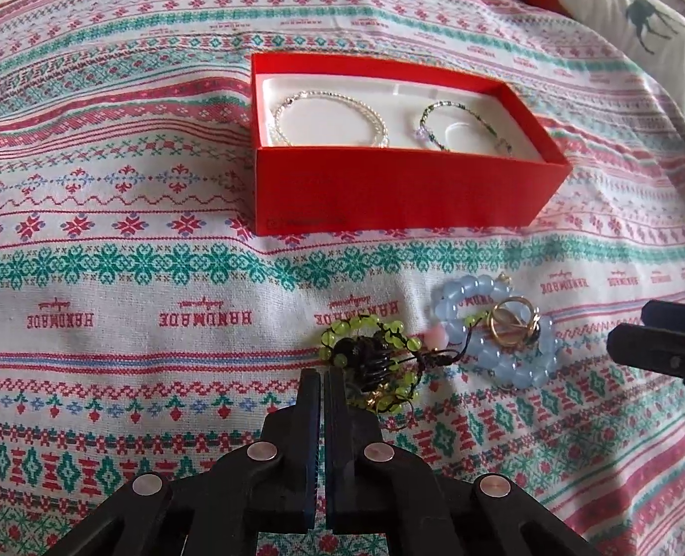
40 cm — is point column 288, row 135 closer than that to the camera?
Yes.
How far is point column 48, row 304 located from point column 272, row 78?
About 17.2 cm.
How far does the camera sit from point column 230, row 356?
About 14.5 cm.
